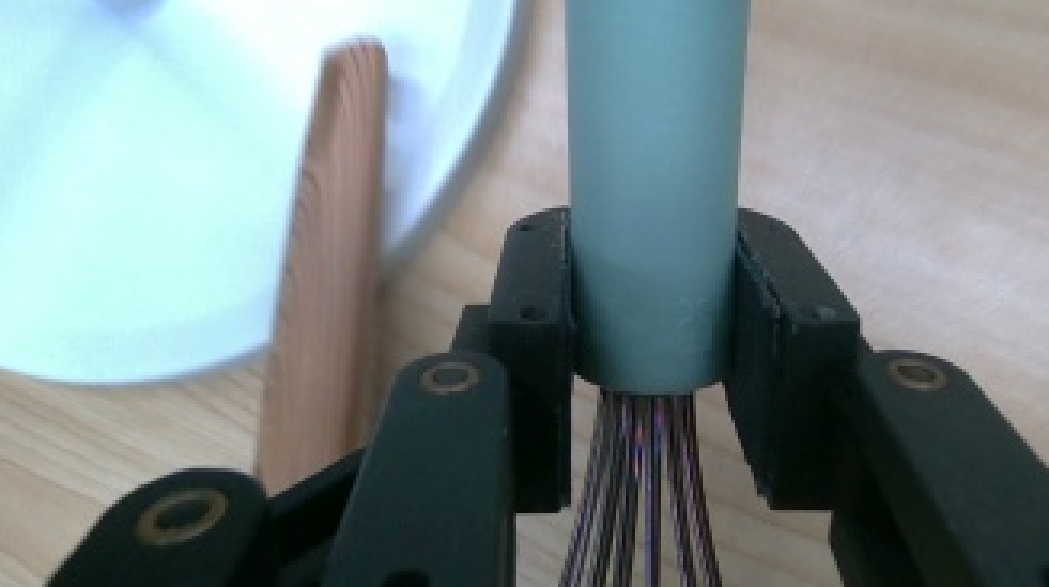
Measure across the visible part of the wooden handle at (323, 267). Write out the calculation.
Real size: about 1.9 cm
Endpoints: (286, 262), (378, 275)
Size in pixels = sqrt((378 - 286)^2 + (275 - 262)^2) = 93 px
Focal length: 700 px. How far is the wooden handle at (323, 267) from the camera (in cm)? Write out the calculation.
Distance from the camera = focal length * real size / size in pixels = 700 * 1.9 / 93 = 14.3 cm
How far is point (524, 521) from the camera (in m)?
0.16
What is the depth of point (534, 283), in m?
0.08
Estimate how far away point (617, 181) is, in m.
0.09
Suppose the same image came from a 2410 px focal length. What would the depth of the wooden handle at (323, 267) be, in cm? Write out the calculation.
Distance from the camera = focal length * real size / size in pixels = 2410 * 1.9 / 93 = 49.2 cm
